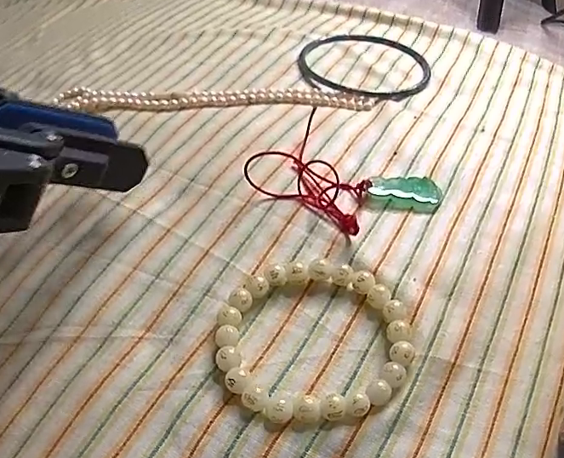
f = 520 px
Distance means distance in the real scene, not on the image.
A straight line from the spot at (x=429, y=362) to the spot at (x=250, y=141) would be twelve centimetres long.
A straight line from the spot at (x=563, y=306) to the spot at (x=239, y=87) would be eighteen centimetres long.
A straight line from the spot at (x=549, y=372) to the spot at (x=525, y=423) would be two centimetres long.
